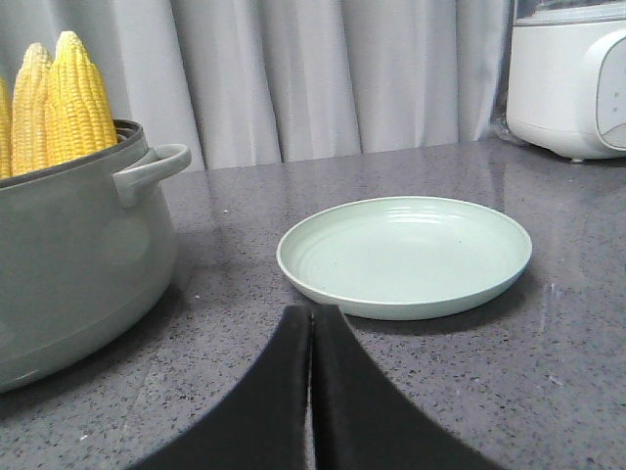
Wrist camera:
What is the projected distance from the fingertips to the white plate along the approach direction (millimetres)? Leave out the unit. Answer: 273
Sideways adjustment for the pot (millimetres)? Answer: left 134
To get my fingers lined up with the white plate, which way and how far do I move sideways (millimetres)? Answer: right 85
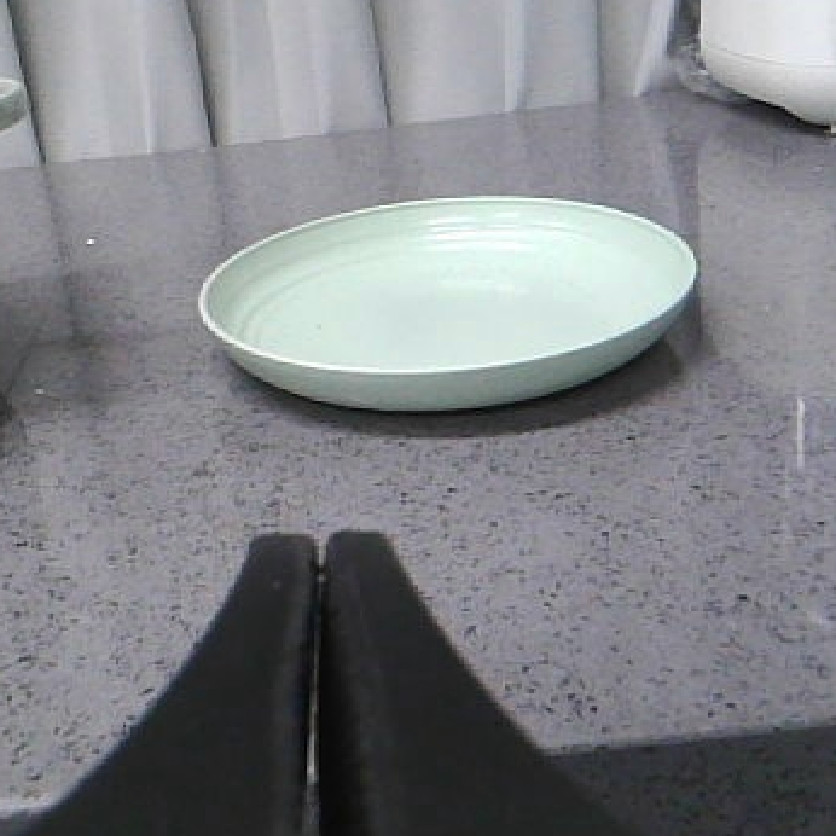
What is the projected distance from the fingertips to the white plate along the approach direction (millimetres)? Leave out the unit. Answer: 380
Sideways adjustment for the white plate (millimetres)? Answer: right 53
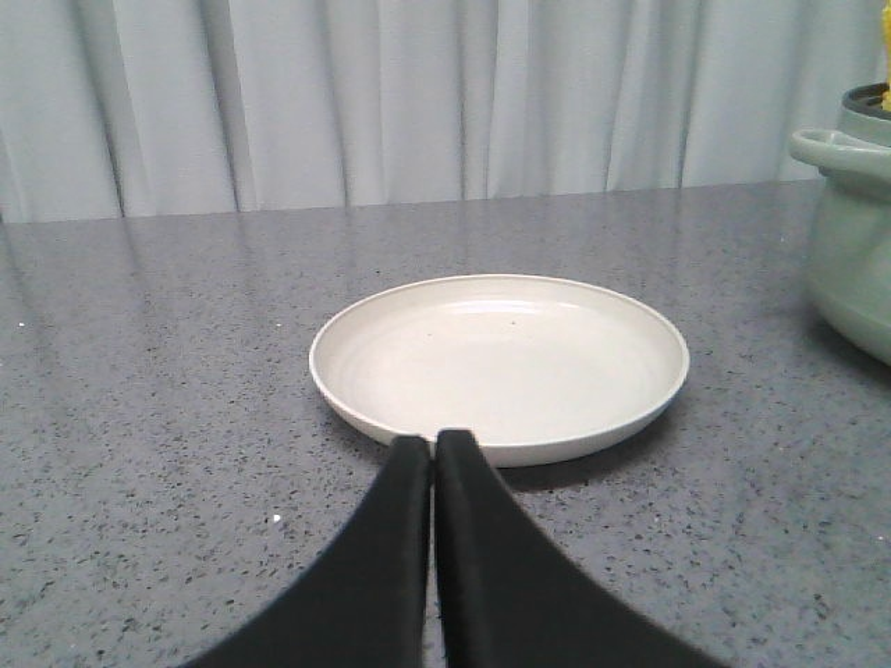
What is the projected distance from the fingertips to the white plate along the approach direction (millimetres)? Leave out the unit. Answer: 244
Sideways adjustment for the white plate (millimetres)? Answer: right 75
